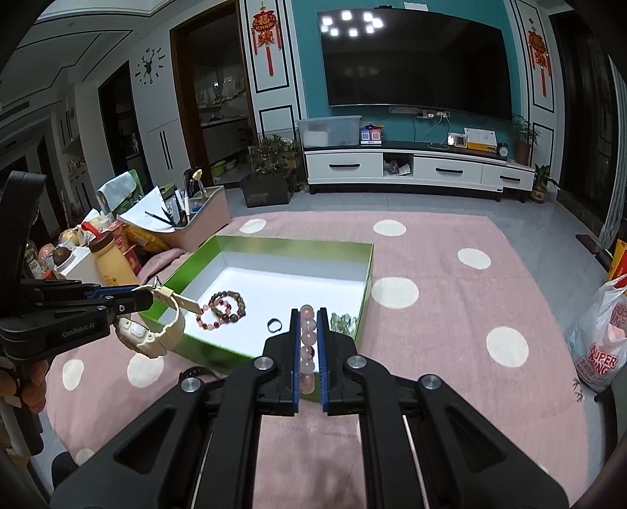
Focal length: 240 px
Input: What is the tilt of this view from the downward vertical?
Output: 56 degrees.
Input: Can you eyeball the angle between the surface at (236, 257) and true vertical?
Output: 1 degree.
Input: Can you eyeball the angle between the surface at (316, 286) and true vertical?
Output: 88 degrees.
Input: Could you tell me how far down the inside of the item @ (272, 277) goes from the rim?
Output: 6.9 centimeters.
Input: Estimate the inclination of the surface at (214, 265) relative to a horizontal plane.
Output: 89 degrees.
